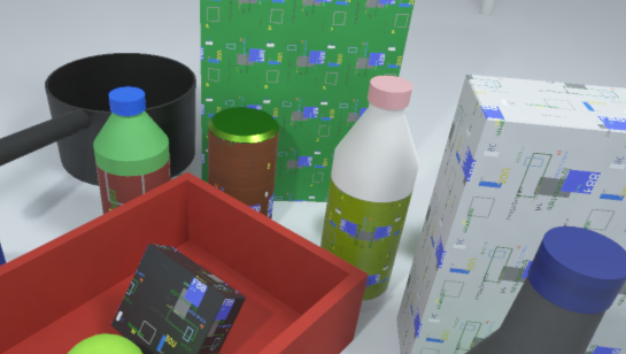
Input: What's the distance between the pot at (92,93) and the bottle at (372,187)?
Output: ~44.2 cm
Input: The box at (580,177) or the can at (244,155), which one's closer?
Output: the box
Input: Can you measure the box at (580,177) to the can at (244,155)?
Output: ~26.4 cm
Input: The surface at (460,29): less than 50 cm from camera?
Output: no
Input: Calculate the distance from the surface at (393,317) to the surface at (460,29).
Output: ~86.1 cm
Input: How far is the bottle at (372,187) from where the picture was taken?
Output: ~42.2 cm
Input: Along the viewing direction, how far away is the surface at (270,21)?
Output: ~51.4 cm
